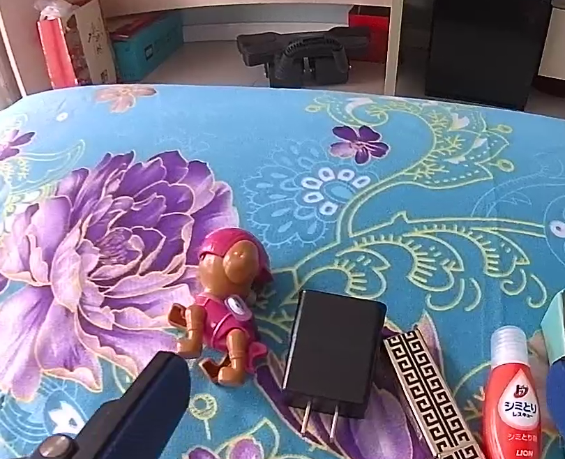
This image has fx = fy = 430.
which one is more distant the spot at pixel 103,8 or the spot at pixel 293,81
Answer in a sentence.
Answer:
I'd go with the spot at pixel 103,8.
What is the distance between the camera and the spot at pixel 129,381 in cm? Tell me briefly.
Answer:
Roughly 20.3 cm from the viewpoint.
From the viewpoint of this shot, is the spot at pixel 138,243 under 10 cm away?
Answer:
no
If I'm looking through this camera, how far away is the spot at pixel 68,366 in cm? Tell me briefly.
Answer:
Roughly 21.3 cm.
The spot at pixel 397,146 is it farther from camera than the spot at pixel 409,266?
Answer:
yes
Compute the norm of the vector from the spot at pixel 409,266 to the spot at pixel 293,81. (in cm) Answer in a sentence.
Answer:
My estimate is 110.8 cm.
